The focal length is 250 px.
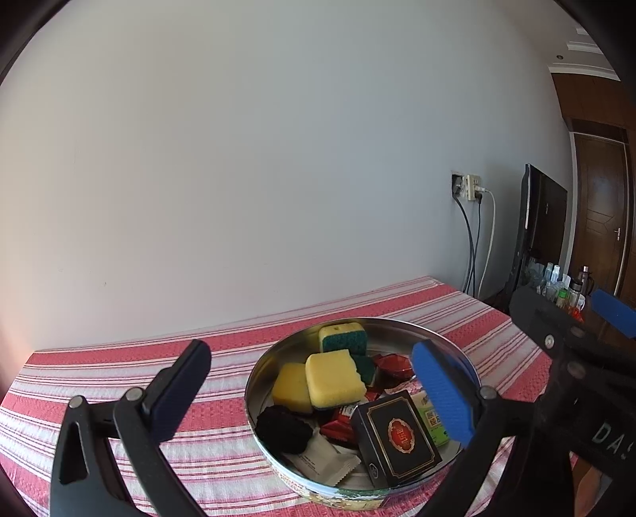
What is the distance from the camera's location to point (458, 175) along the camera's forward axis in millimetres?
590

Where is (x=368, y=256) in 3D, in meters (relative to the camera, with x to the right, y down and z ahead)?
(0.125, -0.035, 0.550)

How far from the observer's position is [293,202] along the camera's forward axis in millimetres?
454

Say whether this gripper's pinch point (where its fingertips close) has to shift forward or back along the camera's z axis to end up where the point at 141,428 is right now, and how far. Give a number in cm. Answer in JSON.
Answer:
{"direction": "back", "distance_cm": 8.4}

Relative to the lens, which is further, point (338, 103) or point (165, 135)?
point (338, 103)

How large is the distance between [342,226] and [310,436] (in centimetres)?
40.3

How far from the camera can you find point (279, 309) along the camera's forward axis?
20.18 inches

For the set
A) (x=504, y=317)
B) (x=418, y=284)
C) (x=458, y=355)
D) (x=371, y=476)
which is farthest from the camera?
(x=418, y=284)

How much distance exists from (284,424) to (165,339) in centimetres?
33.7

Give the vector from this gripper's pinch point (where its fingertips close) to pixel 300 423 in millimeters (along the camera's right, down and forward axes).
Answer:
(-13, 115, 78)

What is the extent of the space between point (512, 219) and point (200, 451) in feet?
3.992

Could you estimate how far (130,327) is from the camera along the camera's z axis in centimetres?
40.3

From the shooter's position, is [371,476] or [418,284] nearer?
[371,476]

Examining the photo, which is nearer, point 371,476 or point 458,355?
point 371,476

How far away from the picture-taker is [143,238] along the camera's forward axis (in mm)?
372

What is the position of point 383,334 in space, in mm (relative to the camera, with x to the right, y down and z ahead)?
(104, 92, 344)

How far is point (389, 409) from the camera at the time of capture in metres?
0.186

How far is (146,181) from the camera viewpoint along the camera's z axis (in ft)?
1.128

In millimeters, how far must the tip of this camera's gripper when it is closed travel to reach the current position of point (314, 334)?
213

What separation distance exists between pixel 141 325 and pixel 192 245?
21.0cm

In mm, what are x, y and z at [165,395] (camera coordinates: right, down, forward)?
(-50, 41, 64)

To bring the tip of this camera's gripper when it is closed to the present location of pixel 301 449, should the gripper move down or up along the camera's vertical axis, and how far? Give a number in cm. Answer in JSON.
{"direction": "down", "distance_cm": 13.4}

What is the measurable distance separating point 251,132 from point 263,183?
0.332 feet

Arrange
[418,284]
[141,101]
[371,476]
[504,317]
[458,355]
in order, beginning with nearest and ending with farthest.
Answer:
[371,476], [458,355], [141,101], [504,317], [418,284]

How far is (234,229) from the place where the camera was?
430 mm

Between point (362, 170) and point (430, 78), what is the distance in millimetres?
393

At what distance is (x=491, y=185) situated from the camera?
661 millimetres
